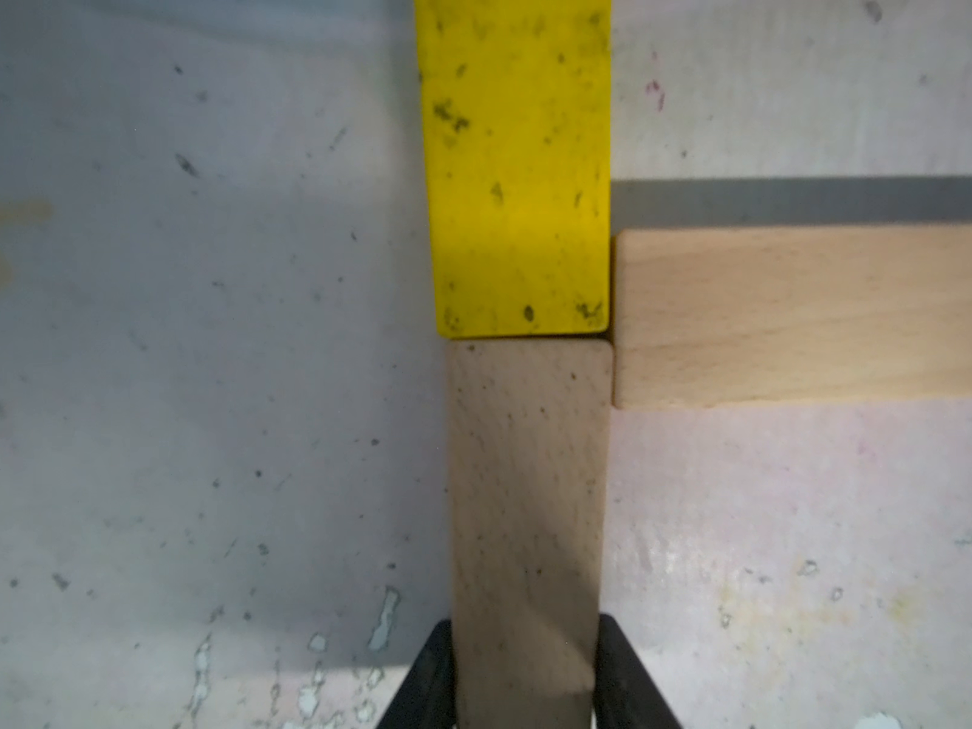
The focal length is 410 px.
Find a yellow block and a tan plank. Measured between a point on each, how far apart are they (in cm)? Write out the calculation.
Yellow block: pixel (516, 59), depth ≈ 6.3 cm
Tan plank: pixel (876, 312), depth ≈ 7.3 cm
Gap across the image ≈ 7.3 cm
Depth gap = 7.3 − 6.3 = 1.0 cm
Straight-line distance = √(gap across the image² + depth gap²) = √(7.3² + 1.0²) = 7.4 cm
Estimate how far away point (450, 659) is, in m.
0.081
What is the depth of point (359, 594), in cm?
9.1
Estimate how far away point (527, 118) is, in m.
0.065
